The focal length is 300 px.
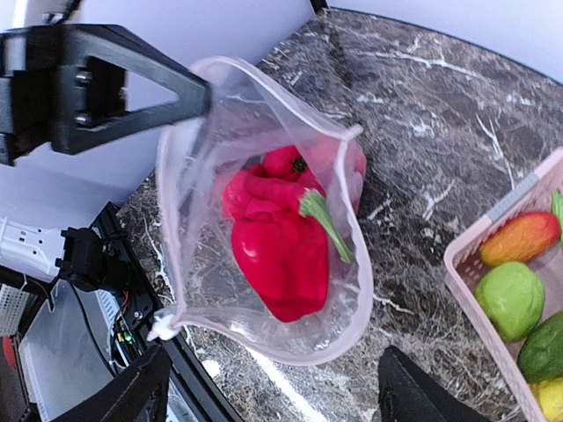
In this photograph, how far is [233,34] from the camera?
0.570 m

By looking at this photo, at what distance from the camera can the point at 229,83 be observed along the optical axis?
13.5cm

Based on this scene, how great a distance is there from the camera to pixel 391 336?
0.990 ft

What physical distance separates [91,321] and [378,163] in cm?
58.5

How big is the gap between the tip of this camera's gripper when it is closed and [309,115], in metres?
0.105

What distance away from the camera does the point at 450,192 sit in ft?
1.115

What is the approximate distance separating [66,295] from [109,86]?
628mm

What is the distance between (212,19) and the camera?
1.714 feet

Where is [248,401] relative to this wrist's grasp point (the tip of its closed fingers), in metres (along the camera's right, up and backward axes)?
(-0.032, -0.187, -0.234)

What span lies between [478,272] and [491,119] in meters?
0.233

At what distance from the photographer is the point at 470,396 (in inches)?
9.22

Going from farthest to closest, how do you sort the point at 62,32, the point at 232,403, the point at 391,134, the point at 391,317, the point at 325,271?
the point at 391,134 → the point at 232,403 → the point at 391,317 → the point at 325,271 → the point at 62,32

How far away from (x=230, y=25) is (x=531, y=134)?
594 mm

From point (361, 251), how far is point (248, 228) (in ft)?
0.260

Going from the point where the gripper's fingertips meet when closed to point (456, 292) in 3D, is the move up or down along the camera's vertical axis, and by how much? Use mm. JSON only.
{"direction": "down", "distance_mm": 33}

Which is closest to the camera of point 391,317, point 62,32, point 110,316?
point 62,32

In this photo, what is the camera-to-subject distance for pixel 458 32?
1.458 feet

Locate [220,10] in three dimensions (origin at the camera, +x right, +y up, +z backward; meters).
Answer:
(-0.109, 0.414, -0.521)

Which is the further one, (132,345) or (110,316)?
(110,316)

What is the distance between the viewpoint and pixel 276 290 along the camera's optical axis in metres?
0.203

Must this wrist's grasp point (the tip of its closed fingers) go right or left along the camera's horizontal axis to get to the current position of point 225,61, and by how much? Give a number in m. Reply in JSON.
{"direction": "left", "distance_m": 0.023}

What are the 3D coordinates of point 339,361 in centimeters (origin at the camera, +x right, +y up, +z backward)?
(7.5, -17.2, -31.2)

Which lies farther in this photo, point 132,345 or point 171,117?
point 132,345

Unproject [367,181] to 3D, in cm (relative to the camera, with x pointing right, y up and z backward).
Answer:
(12.7, 4.1, -39.5)

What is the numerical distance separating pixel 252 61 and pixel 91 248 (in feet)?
1.699

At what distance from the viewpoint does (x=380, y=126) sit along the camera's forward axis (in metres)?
0.423

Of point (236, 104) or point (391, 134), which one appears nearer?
point (236, 104)
